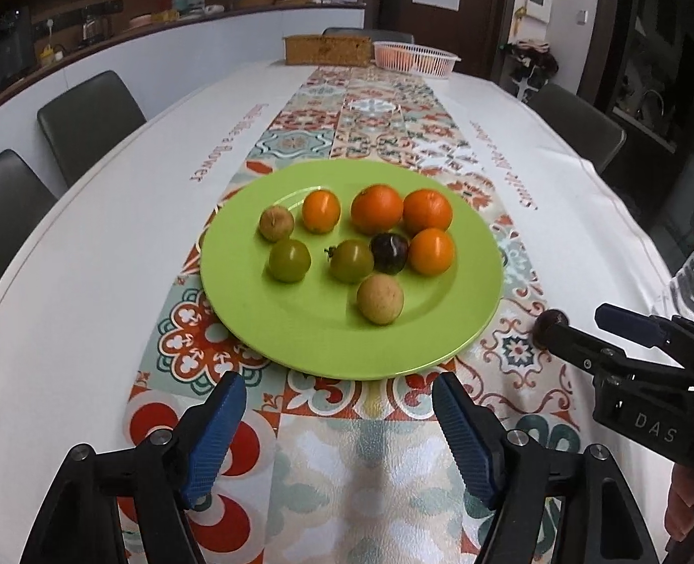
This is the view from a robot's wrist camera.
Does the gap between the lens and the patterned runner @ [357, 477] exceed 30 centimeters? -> No
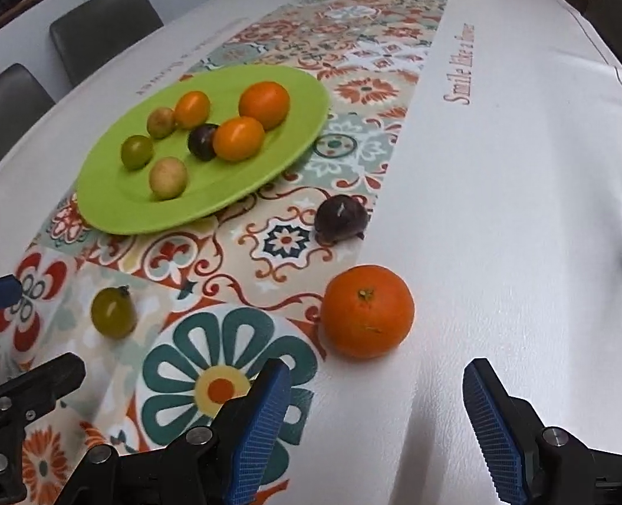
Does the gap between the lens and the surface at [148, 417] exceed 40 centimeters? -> No
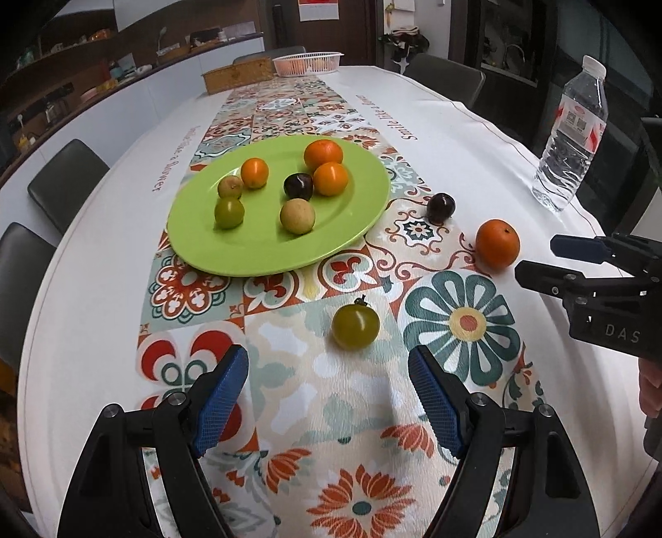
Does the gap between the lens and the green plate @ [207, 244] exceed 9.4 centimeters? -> Yes
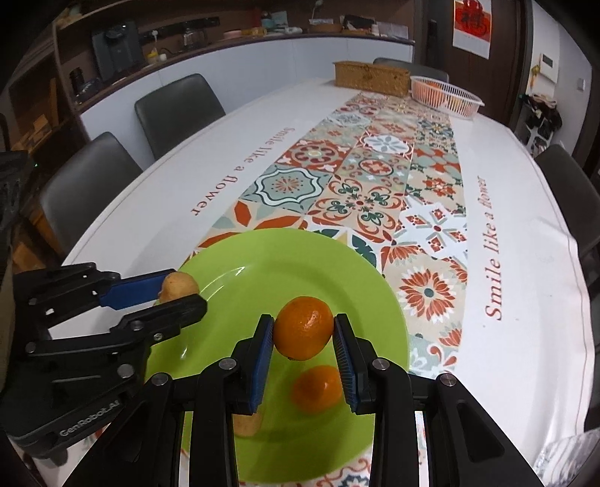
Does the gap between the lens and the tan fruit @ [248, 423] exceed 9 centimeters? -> Yes
